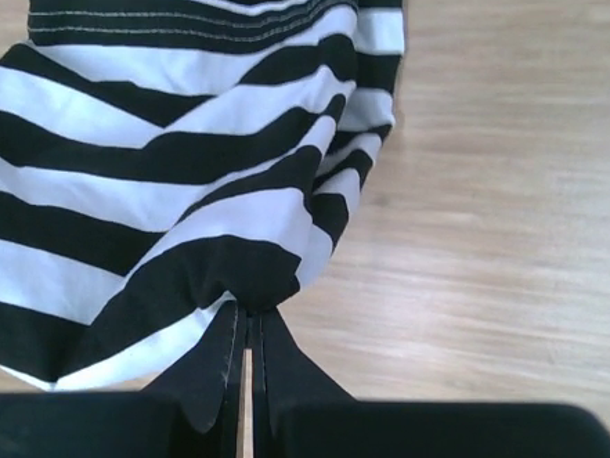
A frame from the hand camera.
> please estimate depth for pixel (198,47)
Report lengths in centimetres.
about 23.6 centimetres
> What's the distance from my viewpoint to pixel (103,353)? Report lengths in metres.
about 0.153 metres
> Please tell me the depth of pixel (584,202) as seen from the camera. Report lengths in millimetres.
about 252 millimetres
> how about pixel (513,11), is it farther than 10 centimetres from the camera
yep
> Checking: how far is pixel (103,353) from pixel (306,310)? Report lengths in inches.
about 6.2 inches
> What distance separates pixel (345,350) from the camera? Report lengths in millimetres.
about 297 millimetres
